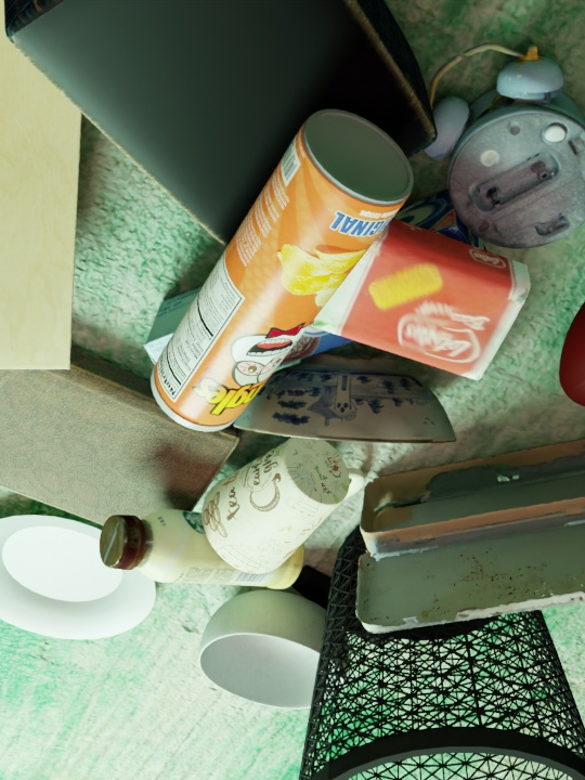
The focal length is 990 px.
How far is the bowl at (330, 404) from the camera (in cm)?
68.0
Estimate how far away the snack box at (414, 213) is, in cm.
65.1
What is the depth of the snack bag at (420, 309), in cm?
58.8
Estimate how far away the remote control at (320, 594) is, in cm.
90.4
